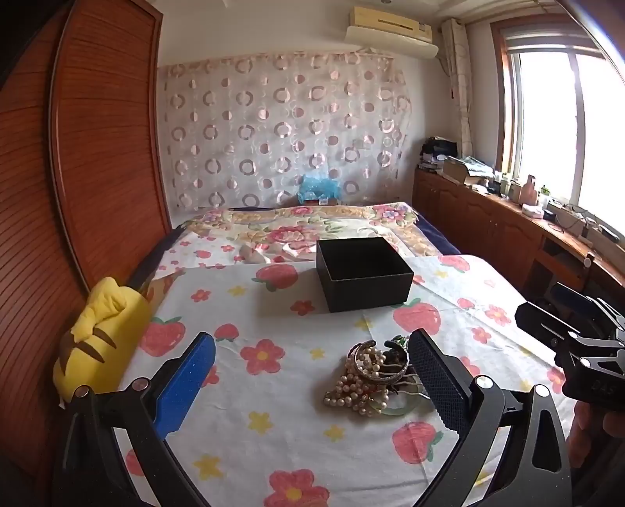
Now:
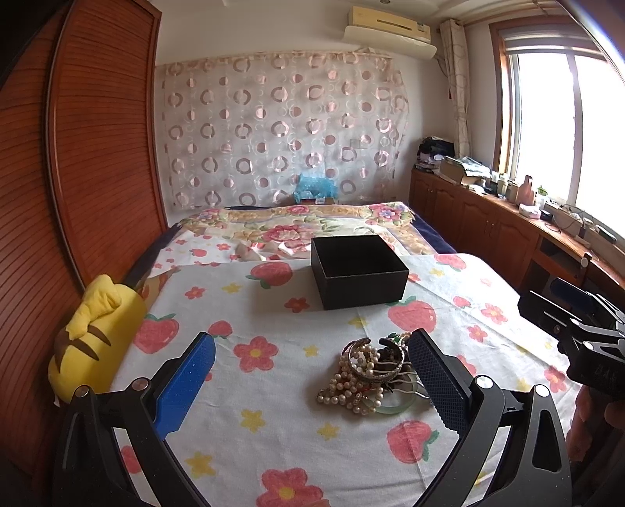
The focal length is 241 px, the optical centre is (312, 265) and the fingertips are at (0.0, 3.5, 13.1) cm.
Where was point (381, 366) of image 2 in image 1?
[386, 369]
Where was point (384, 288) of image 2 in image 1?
[390, 291]
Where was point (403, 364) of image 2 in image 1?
[408, 366]
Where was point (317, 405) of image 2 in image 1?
[324, 407]
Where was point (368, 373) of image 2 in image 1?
[373, 375]
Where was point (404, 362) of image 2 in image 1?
[409, 365]
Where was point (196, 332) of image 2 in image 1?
[196, 332]
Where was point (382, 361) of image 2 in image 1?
[388, 363]
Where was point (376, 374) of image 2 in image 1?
[381, 376]
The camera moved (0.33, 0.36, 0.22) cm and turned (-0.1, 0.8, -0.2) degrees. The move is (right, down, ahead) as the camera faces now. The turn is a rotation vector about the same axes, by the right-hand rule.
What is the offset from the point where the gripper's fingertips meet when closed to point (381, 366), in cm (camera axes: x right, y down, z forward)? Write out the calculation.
Same point in image 1: (386, 369)
Lens distortion: too large to triangulate
Depth by eye ~ 24.1 cm
Right of the camera ~ 7.6 cm
Down from the camera ~ 11.2 cm
From the fingertips = (right, down, depth) - fingertips = (7.6, 11.2, 24.1) - (0.0, 3.5, 13.1) = (7.6, 7.7, 11.0) cm
Between the fingers? no
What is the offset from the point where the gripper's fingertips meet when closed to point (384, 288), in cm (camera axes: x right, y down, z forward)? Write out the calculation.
Same point in image 1: (390, 291)
Lens distortion: small
With the camera's turn undone = (390, 291) rotated by (0.1, -0.8, 0.2) degrees = (386, 291)
Shift in y = 291 - 288 = 3 px, too small to triangulate
Depth by eye ~ 33.5 cm
Right of the camera ~ 10.5 cm
Down from the camera ~ 3.4 cm
From the fingertips = (right, down, depth) - fingertips = (10.5, 3.4, 33.5) - (0.0, 3.5, 13.1) = (10.5, -0.1, 20.4) cm
Between the fingers? no
